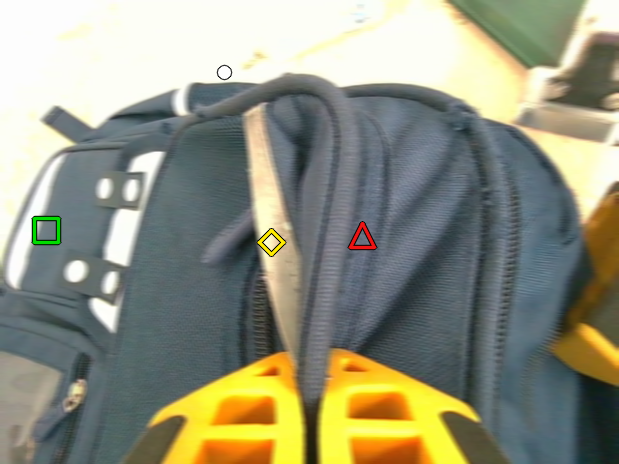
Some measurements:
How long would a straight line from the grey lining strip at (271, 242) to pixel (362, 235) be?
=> 0.9 in
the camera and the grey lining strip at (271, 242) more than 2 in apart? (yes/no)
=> yes
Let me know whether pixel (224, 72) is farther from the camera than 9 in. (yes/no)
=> yes
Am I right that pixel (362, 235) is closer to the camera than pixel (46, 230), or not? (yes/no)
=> yes
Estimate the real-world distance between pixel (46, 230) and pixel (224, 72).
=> 9.2 in
